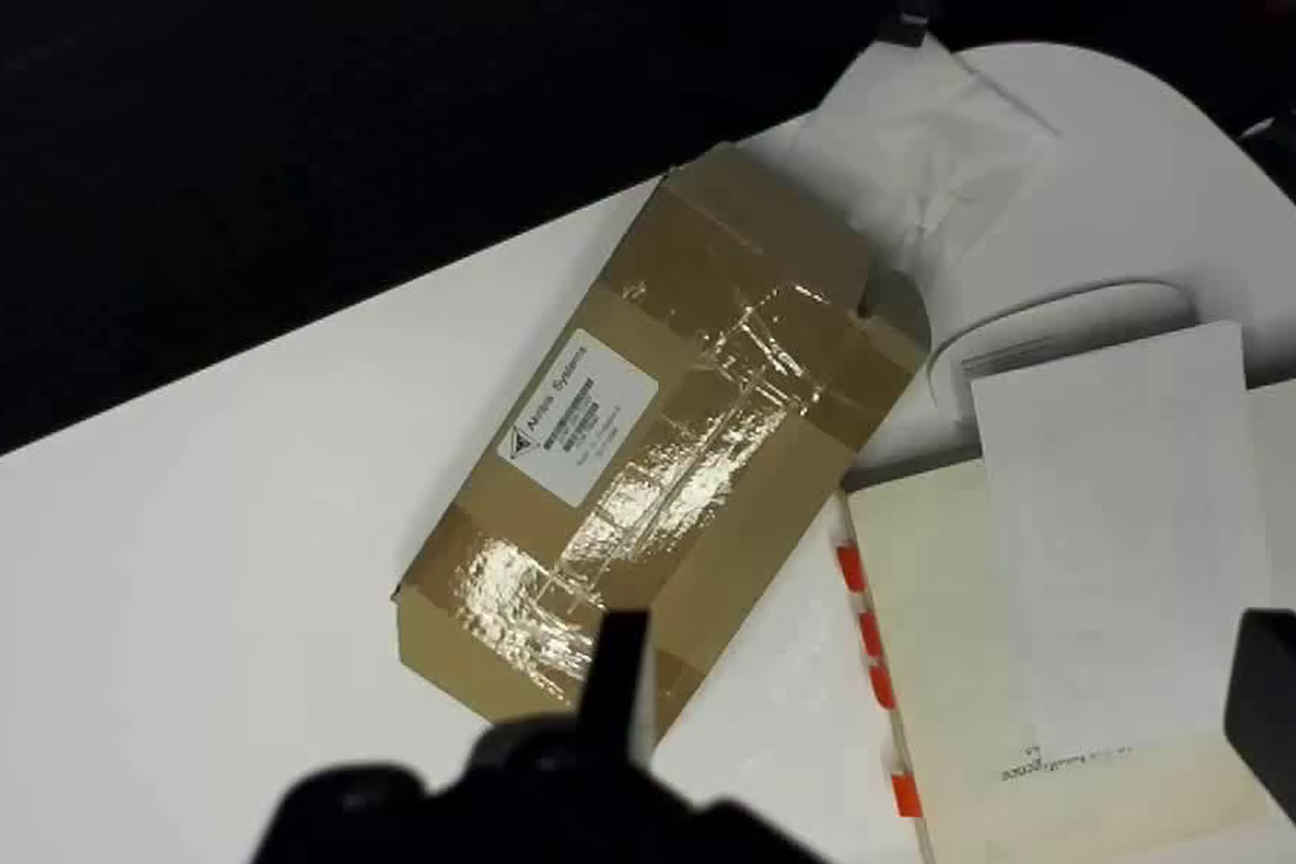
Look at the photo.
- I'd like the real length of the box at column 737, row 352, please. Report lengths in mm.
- Around 314 millimeters long.
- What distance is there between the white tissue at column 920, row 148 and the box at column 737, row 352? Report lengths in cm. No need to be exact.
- Around 16 centimeters, point to point.
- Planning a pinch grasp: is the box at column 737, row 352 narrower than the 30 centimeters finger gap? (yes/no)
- yes
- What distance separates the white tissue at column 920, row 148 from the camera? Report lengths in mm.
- Roughly 570 millimeters from the viewpoint.
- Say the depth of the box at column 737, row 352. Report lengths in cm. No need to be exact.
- 53 centimeters from the camera.
